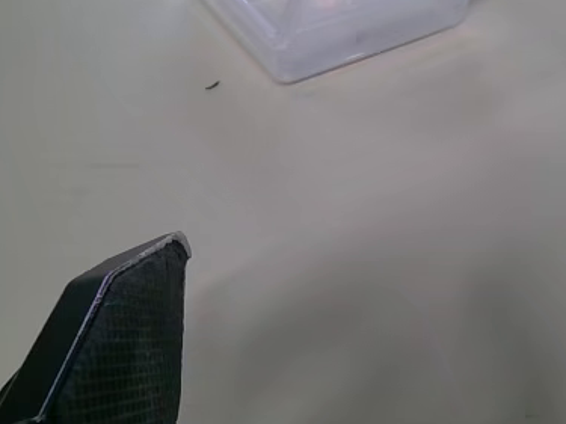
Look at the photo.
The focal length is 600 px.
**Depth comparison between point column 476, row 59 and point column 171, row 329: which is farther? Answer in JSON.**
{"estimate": "point column 476, row 59"}

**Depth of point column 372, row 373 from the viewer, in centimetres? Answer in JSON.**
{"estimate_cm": 13.2}

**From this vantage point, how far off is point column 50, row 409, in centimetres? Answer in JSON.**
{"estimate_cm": 6.3}

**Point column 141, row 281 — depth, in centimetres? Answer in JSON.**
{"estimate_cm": 8.8}

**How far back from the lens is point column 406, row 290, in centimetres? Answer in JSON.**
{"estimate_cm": 14.5}

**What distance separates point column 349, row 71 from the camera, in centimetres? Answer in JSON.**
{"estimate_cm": 20.9}

